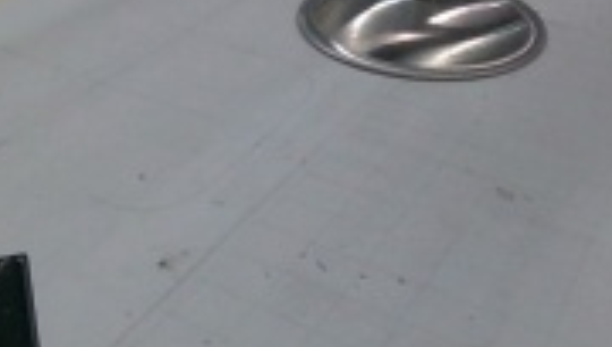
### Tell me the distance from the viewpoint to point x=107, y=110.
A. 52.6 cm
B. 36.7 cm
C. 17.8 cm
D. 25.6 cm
B.

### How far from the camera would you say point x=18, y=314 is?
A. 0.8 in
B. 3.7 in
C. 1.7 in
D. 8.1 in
B.

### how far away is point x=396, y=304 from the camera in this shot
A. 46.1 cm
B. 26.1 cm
B.

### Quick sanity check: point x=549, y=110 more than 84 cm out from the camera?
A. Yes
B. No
B.

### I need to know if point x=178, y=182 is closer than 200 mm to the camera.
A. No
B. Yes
A.

